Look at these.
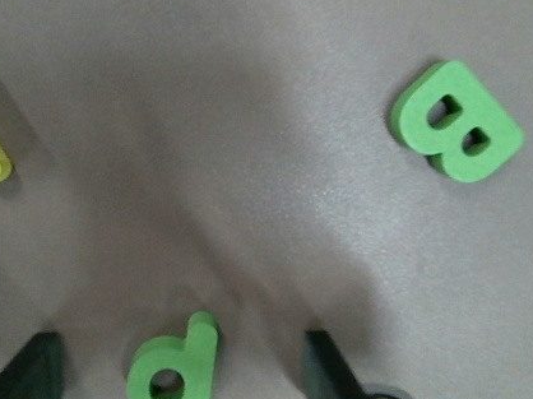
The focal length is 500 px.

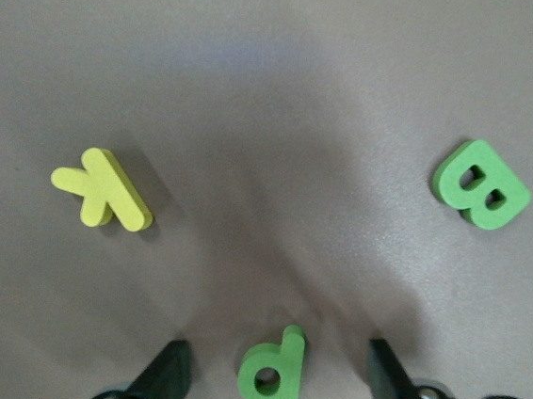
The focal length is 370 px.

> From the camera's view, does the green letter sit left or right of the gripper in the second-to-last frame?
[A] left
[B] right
B
